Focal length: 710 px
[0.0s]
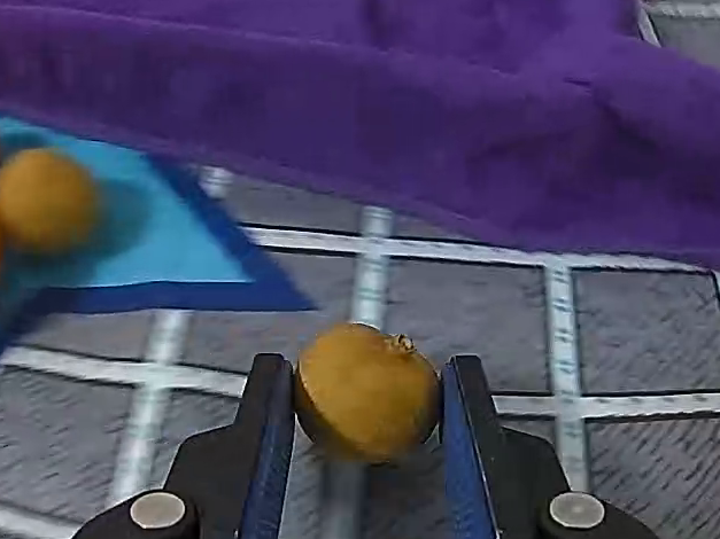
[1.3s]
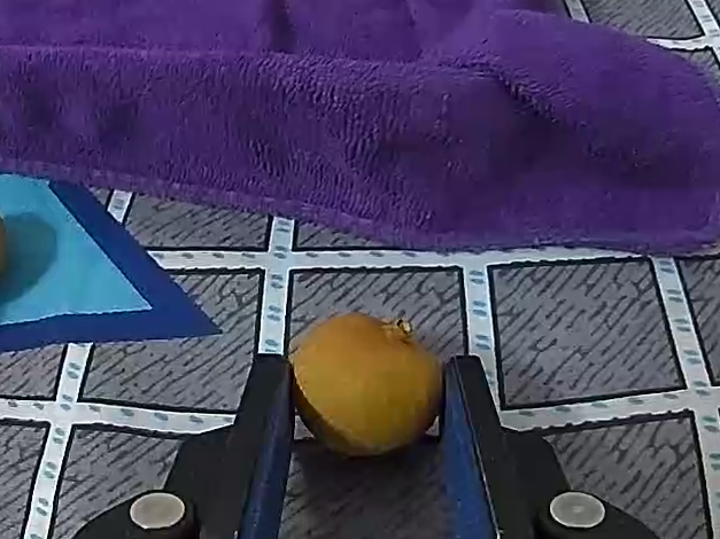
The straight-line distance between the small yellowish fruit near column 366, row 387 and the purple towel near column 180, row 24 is 14 centimeters.
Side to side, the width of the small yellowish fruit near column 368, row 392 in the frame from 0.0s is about 2 centimeters.
